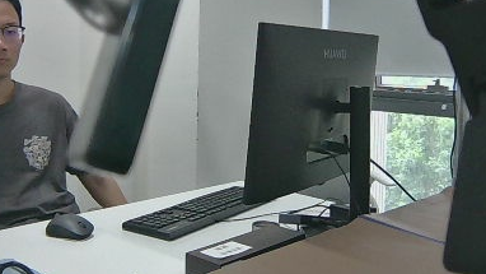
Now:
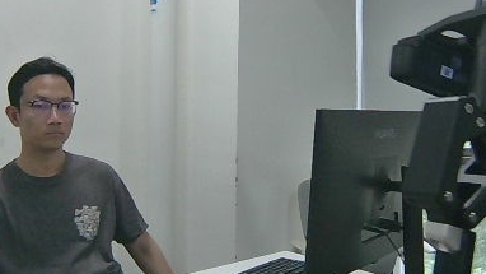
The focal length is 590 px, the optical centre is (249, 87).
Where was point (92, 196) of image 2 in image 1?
[42, 127]
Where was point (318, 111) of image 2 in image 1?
[261, 25]
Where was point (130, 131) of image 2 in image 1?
[89, 66]
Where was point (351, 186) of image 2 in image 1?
[296, 106]
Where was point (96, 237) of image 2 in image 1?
[46, 167]
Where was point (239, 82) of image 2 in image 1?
[200, 14]
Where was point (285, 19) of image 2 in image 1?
out of view
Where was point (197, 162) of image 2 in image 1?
[158, 97]
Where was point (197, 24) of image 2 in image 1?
out of view
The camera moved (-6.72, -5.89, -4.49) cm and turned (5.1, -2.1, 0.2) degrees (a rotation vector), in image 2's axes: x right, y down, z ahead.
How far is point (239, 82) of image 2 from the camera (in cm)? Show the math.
Same point in image 1: (200, 14)
Lens distortion: small
With the camera's turn undone = (200, 14) rotated by (-5.1, 2.1, -0.2) degrees = (222, 67)
Shift in x = 222 − 239 = -17 px
Pixels from centre = 222 − 249 = -27 px
Depth = (focal length × move right − pixels from centre × move ahead) / shift = (590 × (-6.72) − (-27) × (-4.49)) / (-17) = (-3964.8 − 121.23) / (-17) = -4086.03 / (-17) = 240.4 cm
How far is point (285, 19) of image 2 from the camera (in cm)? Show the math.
Same point in image 1: out of view, so can't triangulate
Depth ≈ 264.7 cm
